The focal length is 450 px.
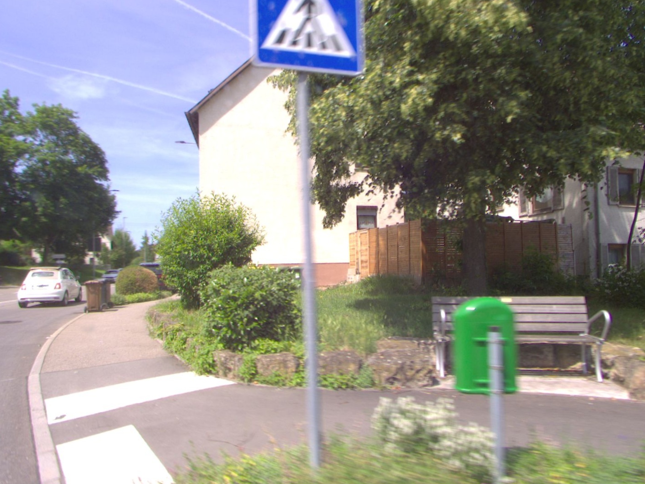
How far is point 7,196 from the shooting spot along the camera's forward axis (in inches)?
1590

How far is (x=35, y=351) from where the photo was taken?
304 inches

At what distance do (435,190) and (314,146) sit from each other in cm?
481

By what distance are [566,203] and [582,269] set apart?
246cm

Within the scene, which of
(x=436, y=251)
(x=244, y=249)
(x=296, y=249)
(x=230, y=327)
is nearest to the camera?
(x=230, y=327)

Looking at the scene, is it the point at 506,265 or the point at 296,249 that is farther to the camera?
the point at 296,249

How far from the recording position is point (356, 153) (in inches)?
230

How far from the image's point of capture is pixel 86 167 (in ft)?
154

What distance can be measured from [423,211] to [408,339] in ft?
6.10

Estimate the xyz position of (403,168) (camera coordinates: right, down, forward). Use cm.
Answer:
(139, -120, 774)

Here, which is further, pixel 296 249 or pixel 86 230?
pixel 86 230

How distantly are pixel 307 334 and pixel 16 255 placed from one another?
63.0 metres

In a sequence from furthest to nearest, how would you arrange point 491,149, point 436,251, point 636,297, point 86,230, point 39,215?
point 86,230 → point 39,215 → point 436,251 → point 636,297 → point 491,149

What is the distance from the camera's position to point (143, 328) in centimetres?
1019

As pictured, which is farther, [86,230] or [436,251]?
[86,230]

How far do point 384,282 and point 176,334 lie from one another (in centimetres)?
808

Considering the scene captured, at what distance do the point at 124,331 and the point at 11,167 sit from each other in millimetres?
46258

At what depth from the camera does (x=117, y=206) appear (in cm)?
5582

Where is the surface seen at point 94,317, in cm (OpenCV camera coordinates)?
(-631, 200, 1221)

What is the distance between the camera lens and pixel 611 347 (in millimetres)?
6183

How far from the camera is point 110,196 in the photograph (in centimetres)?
5641

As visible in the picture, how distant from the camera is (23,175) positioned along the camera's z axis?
41127 mm

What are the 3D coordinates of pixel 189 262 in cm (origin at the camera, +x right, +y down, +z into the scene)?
(-304, 45, 1021)
